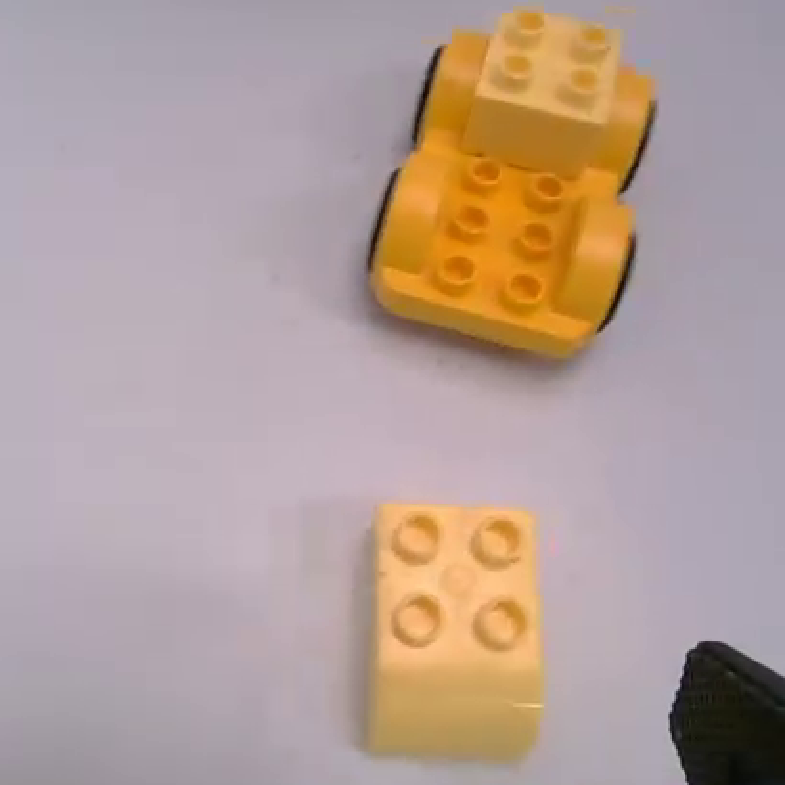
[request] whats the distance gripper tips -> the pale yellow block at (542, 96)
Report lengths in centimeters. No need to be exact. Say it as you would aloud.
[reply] Fifteen centimetres
